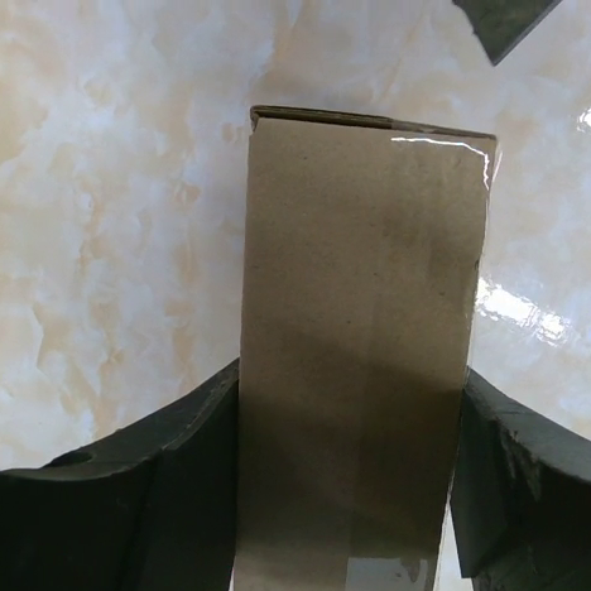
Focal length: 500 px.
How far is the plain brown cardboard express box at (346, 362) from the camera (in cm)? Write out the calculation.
Real size: about 5.0 cm
Edge pixels: (240, 354), (466, 372)
Size in pixels = sqrt((466 - 240)^2 + (372 - 354)^2) = 227 px
Depth = focal length * real size / size in pixels = 500 * 5.0 / 227 = 11.0 cm
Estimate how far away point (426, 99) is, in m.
0.18
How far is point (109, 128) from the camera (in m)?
0.19
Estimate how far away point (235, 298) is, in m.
0.20
